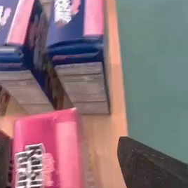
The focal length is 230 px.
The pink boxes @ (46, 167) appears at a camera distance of 12 cm.
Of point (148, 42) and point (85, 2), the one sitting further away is point (148, 42).
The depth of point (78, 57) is 17 cm.
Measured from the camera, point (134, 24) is 38 cm away.
